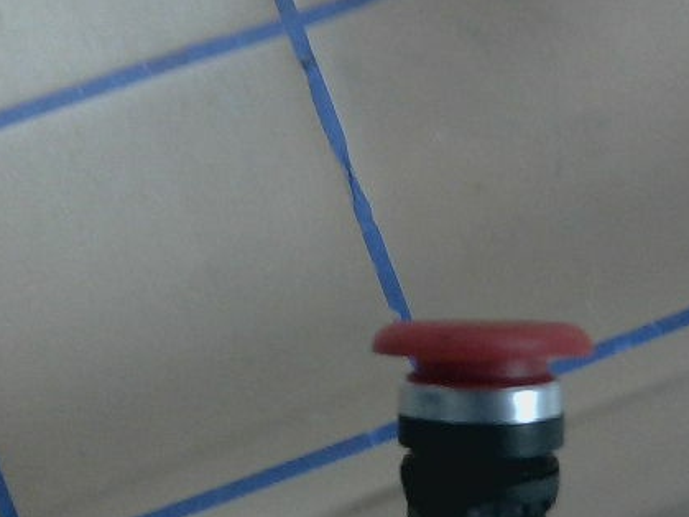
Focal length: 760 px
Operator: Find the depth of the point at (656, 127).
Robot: 17.2 in.
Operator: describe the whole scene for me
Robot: The view is mostly a plain tan or beige surface crossed by blue tape-like lines that form a grid. At the lower right, a red mushroom-head button with a metallic collar and black base sticks up into the frame. The lighting is dim and the image is a bit blurry.
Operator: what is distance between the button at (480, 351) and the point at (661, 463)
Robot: 13.6 in.
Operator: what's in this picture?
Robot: A red mushroom-shaped push button with a silver ring and black body, in front of a tan surface marked with blue lines.
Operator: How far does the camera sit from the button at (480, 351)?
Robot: 5.2 in.
